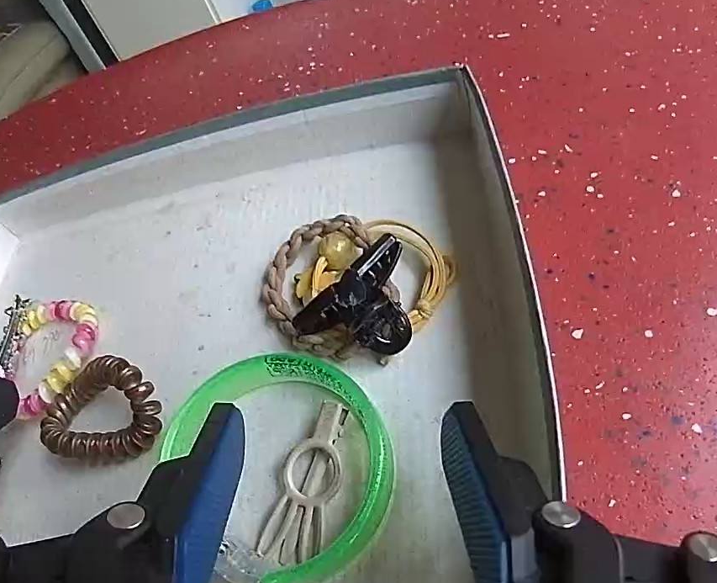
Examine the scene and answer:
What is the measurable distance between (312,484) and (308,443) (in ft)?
0.042

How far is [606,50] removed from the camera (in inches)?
9.23

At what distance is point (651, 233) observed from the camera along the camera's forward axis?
0.564 feet

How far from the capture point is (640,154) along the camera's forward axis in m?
0.192

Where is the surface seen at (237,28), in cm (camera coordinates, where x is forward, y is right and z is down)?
(35.5, -9.2, -20.3)

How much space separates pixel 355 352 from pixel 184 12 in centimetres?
97.9

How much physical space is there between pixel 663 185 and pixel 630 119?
0.042 meters

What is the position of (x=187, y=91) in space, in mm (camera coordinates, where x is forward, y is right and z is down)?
(317, -114, -135)

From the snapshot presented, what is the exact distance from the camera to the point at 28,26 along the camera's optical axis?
869 mm

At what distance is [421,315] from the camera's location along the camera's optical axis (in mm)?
171

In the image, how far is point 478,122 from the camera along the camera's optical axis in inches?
7.17

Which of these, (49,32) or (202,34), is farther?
(49,32)

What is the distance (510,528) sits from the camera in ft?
0.240

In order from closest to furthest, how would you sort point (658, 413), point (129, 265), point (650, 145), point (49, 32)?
point (658, 413)
point (650, 145)
point (129, 265)
point (49, 32)

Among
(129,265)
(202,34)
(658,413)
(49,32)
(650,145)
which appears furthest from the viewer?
(49,32)

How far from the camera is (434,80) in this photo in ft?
0.651

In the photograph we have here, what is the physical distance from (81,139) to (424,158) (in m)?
0.262

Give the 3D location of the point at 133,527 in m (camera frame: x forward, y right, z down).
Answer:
(0.072, -0.036, 0.038)

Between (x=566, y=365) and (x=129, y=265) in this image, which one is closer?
(x=566, y=365)

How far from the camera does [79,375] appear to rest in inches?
7.09

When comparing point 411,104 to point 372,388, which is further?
point 411,104

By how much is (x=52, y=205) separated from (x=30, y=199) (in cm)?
1.5

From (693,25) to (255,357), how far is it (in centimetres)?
30.3
